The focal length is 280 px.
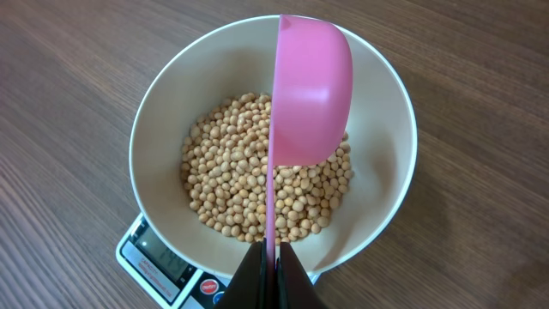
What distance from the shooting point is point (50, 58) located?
0.353 metres

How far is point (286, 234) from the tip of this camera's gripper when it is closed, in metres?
0.099

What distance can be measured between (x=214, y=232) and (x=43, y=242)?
20.0 centimetres

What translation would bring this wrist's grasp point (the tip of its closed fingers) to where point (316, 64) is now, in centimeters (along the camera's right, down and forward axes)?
(1.6, -6.7, 0.6)

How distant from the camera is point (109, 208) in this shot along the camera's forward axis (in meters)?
0.269

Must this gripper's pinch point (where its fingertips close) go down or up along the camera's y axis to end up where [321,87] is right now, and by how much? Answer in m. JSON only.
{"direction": "up", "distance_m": 0.058}

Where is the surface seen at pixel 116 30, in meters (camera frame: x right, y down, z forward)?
(-0.200, -0.159, 0.355)

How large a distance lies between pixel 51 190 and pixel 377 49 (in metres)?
0.371

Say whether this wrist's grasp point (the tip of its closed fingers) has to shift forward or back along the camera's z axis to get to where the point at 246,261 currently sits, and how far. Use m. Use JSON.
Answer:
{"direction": "back", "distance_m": 0.018}

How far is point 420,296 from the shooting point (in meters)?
0.209

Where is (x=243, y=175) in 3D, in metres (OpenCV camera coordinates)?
(-0.020, 0.015, 0.197)

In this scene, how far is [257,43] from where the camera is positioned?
0.660ft

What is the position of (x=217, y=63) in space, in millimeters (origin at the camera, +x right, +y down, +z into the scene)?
(-41, -67, 208)

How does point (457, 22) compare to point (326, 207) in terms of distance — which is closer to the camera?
point (326, 207)

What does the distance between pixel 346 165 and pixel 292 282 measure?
151 mm

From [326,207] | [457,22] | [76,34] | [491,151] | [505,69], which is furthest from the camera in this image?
[76,34]

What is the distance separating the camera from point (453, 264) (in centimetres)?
21.3

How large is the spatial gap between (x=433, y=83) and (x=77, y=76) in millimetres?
401

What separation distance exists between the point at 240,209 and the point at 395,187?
0.328 feet

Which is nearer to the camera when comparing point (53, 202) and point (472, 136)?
point (472, 136)

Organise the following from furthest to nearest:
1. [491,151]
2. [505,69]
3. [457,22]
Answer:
1. [457,22]
2. [505,69]
3. [491,151]

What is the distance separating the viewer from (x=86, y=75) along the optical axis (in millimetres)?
335

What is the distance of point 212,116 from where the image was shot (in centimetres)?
22.3

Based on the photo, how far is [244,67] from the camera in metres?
0.216

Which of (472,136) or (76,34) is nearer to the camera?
(472,136)

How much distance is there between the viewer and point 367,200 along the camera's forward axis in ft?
0.586

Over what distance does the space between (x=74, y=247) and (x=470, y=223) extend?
1.150ft
